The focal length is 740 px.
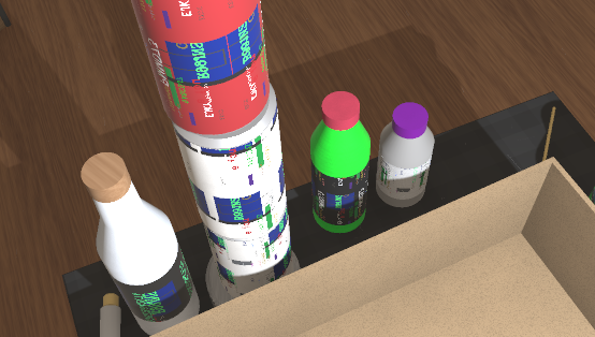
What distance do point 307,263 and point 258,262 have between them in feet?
0.436

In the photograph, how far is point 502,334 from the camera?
649 mm

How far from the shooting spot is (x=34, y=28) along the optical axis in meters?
1.758

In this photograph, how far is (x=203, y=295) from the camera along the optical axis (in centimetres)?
68.1

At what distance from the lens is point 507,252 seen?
0.692 meters

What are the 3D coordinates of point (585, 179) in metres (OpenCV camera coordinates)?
(0.277, 0.011, 0.735)

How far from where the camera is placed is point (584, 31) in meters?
1.671

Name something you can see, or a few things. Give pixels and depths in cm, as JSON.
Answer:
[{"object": "plug", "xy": [110, 324], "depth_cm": 64.9}, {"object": "can", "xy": [199, 18], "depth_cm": 35.2}, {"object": "bottle", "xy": [339, 164], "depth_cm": 61.6}]

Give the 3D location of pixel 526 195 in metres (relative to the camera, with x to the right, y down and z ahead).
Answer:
(0.192, 0.023, 0.636)

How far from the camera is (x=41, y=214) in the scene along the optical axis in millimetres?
1464

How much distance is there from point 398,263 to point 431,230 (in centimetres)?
4.5

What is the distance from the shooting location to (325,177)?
637mm

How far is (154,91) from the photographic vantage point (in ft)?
5.348
